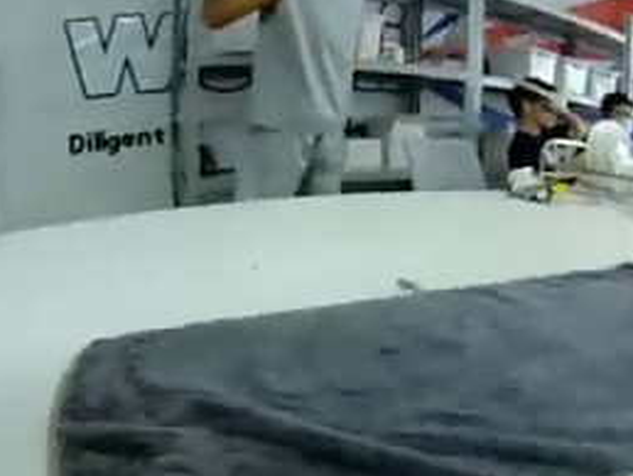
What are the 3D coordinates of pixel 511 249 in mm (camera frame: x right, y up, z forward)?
(298, -12, 763)

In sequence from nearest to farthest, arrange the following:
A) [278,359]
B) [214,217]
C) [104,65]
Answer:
[278,359] → [214,217] → [104,65]

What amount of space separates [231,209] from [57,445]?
35.23 inches

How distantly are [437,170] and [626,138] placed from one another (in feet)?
2.62

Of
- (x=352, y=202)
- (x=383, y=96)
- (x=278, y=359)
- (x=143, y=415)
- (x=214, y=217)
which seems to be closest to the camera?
(x=143, y=415)

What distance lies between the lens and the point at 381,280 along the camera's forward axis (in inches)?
23.50

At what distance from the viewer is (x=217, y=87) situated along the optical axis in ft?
9.16

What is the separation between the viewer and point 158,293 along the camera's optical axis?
572 mm

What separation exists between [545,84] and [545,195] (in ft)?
4.16

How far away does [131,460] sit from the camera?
9.94 inches

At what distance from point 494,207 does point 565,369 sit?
89.9cm

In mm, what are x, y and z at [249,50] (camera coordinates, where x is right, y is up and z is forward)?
(-360, 961, 2528)

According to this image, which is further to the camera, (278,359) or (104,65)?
(104,65)

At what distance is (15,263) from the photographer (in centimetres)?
76.1

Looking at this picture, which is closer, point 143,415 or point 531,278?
point 143,415

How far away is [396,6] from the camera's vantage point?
314.8 centimetres

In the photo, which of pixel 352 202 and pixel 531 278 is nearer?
pixel 531 278

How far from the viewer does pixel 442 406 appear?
0.31 meters

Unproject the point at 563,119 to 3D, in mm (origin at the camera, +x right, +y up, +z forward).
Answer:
(1193, 636, 2348)

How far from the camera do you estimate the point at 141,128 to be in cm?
266.4

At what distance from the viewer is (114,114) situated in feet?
8.50

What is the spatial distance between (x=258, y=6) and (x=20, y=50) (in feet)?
4.54

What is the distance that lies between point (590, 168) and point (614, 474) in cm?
139.2
